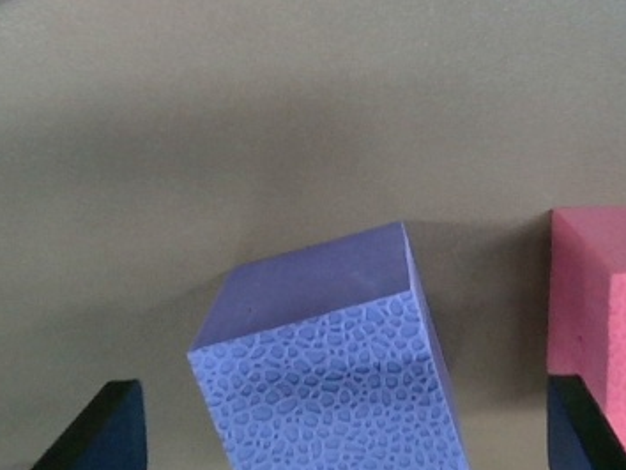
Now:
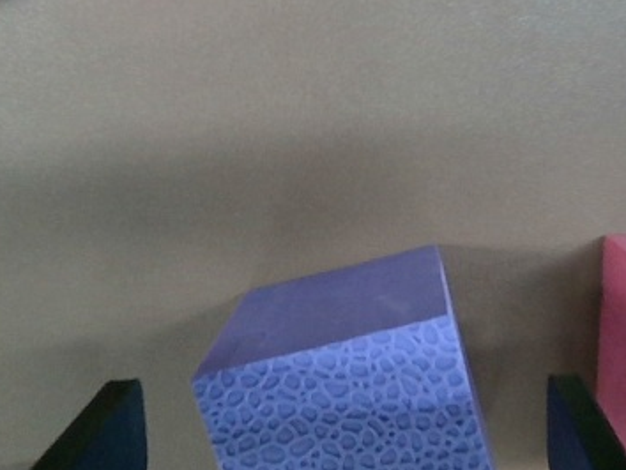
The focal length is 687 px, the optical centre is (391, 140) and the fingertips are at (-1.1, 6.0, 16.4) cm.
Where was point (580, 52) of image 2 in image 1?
[529, 44]
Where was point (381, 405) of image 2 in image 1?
[354, 368]
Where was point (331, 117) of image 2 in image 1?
[303, 109]
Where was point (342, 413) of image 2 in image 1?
[321, 377]
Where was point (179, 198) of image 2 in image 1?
[165, 186]
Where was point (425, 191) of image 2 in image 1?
[390, 173]
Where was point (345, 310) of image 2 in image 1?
[321, 286]
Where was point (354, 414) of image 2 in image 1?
[332, 377]
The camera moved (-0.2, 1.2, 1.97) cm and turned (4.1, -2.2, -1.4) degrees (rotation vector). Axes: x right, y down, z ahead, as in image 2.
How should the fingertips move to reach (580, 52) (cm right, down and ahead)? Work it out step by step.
Match in image 1: (529, 44)
Lens distortion: small
Corrected for the turn = (529, 44) rotated by (-4.1, 2.2, 1.4) degrees = (557, 97)
Shift in y = 97 - 52 = 45 px
Pixels from centre = 97 - 140 = -43 px
Depth = (focal length * move down - pixels from centre * move ahead) / shift = (687 * 1.2 - (-43) * 1.97) / 45 = (824.4 - (-84.71)) / 45 = 909.11 / 45 = 20.2 cm
Right of the camera = (x - centre x) * depth / focal length = (580 - 391) * 20.2 / 687 = 5.6 cm
Down from the camera = (y - centre y) * depth / focal length = (52 - 140) * 20.2 / 687 = -2.6 cm
From the fingertips = (right, down, depth) - fingertips = (5.6, -2.6, 20.2) - (-1.1, 6.0, 16.4) = (6.7, -8.6, 3.8) cm
Would closing now pinch that exact spot? no
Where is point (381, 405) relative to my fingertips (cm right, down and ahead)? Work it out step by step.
Match in image 1: (354, 368)
Lens distortion: small
Corrected for the turn = (354, 368) rotated by (-4.1, 2.2, 1.4) degrees = (373, 423)
Shift in y = 423 - 405 = 18 px
Pixels from centre = 423 - 140 = 283 px
Depth = (focal length * move down - pixels from centre * move ahead) / shift = (687 * 1.2 - 283 * 1.97) / 18 = (824.4 - 557.51) / 18 = 266.89 / 18 = 14.8 cm
Right of the camera = (x - centre x) * depth / focal length = (381 - 391) * 14.8 / 687 = -0.2 cm
Down from the camera = (y - centre y) * depth / focal length = (405 - 140) * 14.8 / 687 = 5.7 cm
From the fingertips = (right, down, depth) - fingertips = (-0.2, 5.7, 14.8) - (-1.1, 6.0, 16.4) = (0.9, -0.3, -1.6) cm
Would closing now pinch that exact spot? yes
